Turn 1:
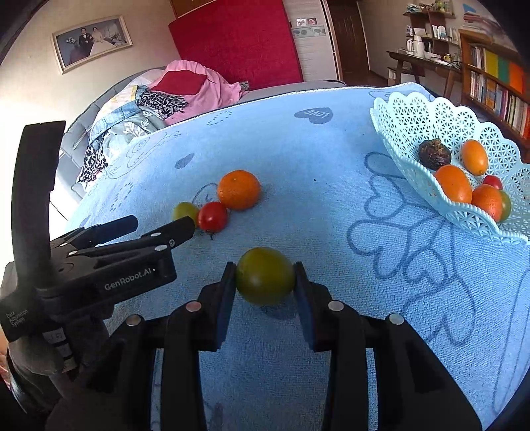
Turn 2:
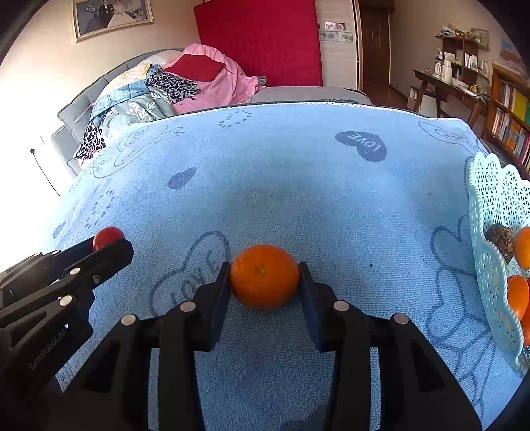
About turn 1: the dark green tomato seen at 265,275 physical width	3 cm
